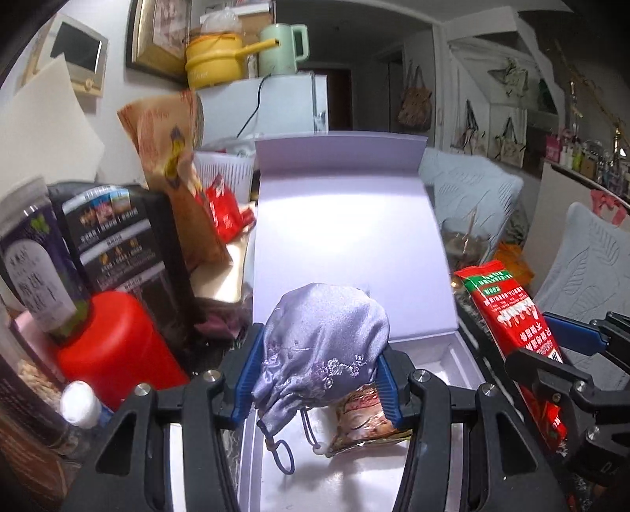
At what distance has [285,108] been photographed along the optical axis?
728mm

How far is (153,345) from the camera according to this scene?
0.151 meters

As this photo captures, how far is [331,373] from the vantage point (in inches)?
3.13

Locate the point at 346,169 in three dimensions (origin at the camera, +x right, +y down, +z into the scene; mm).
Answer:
(44, -129, 302)

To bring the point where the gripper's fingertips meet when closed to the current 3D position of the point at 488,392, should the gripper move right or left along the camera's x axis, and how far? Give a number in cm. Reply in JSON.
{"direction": "right", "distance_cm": 5.9}

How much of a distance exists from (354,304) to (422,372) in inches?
1.56

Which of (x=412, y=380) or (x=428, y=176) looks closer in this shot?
(x=412, y=380)

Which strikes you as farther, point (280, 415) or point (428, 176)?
point (428, 176)

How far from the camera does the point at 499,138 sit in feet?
4.950

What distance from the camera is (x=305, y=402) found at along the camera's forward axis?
82 millimetres

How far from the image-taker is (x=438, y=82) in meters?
1.235

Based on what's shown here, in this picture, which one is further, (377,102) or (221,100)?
(377,102)

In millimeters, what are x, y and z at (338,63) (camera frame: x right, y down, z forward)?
(368, -3022, 2648)

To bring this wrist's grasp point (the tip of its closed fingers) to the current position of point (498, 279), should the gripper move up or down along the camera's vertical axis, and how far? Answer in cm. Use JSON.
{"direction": "up", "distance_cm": 2.7}

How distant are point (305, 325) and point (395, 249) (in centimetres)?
19.9

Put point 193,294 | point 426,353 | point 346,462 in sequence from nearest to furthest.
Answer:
point 346,462, point 426,353, point 193,294

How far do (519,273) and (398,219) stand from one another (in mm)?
1358

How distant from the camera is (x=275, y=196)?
0.940ft

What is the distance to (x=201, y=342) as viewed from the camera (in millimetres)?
294

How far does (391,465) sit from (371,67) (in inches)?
145.78

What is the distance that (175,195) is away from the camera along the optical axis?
0.213 meters

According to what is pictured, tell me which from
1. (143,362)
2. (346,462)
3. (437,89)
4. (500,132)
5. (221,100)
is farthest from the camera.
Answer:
(500,132)

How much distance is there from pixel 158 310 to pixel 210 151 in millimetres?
315

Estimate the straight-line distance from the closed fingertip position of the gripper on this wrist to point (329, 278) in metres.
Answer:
0.122

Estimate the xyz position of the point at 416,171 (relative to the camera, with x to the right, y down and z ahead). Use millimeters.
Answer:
(146, -135, 302)

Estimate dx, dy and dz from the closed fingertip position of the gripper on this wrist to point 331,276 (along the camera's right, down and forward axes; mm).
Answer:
(18, -24, 119)

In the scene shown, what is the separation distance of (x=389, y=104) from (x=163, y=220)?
311.2 cm
